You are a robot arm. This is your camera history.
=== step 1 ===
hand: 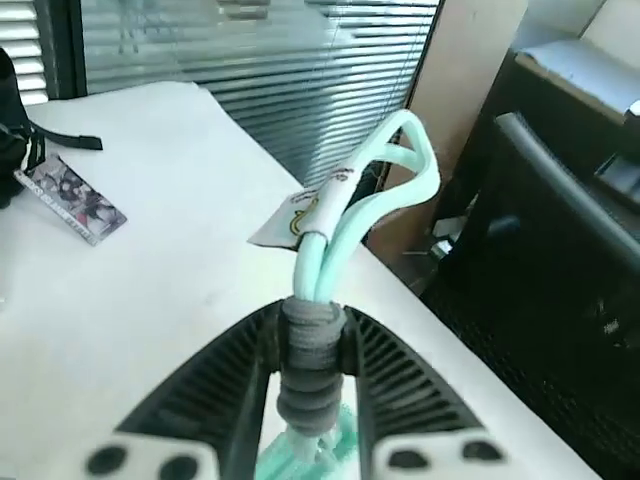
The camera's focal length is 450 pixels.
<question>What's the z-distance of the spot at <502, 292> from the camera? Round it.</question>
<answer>63 cm.</answer>
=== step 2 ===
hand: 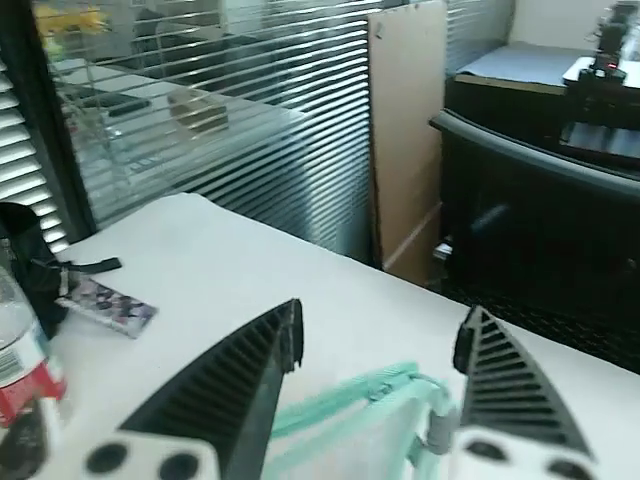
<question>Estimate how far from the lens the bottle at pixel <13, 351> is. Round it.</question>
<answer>36 cm.</answer>
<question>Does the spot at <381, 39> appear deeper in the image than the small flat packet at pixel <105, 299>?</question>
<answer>Yes.</answer>
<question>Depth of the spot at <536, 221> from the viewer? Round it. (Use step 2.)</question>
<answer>57 cm.</answer>
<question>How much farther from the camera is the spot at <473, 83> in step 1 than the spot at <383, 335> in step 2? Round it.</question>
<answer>67 cm.</answer>
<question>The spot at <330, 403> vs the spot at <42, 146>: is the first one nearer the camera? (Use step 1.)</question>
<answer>Yes.</answer>
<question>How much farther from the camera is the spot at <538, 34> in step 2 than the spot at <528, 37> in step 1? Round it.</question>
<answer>39 cm.</answer>
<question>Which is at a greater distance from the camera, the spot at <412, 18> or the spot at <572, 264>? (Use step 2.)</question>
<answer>The spot at <412, 18>.</answer>
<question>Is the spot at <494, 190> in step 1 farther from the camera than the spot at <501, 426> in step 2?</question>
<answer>Yes.</answer>
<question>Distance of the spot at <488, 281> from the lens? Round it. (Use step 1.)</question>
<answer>65 cm.</answer>
